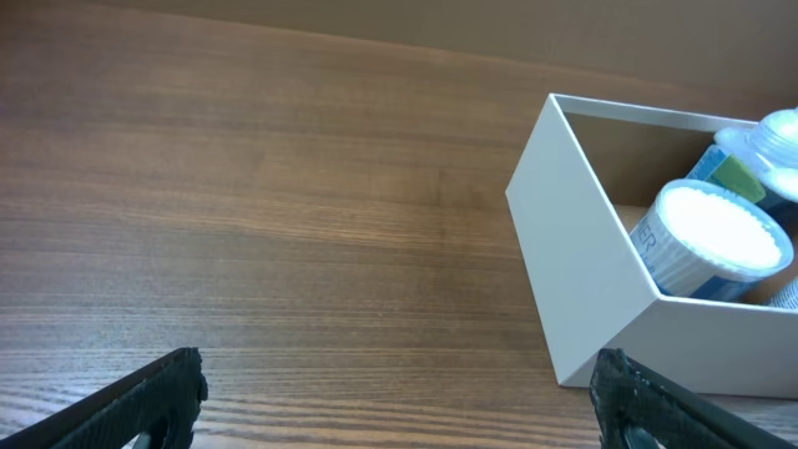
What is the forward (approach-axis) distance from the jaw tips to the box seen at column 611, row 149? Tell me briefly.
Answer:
Roughly 0.262m.
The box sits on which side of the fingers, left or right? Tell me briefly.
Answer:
Going by the photo, right.
